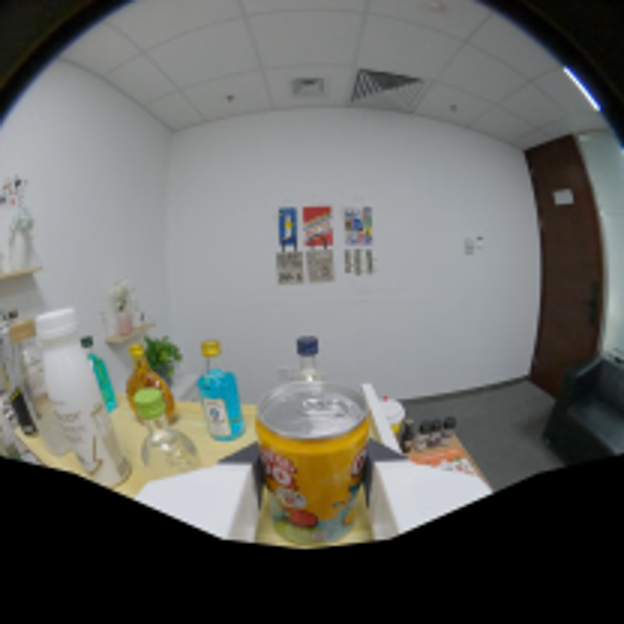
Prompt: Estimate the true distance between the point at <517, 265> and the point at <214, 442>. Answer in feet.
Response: Measured point to point, the point at <517, 265> and the point at <214, 442> are 8.8 ft apart.

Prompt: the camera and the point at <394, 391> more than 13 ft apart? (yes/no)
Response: No

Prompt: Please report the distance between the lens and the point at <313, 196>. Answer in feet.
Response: The distance between the lens and the point at <313, 196> is 5.9 ft.

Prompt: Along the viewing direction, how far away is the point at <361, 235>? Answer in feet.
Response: Measured from the camera, the point at <361, 235> is 6.0 ft away.

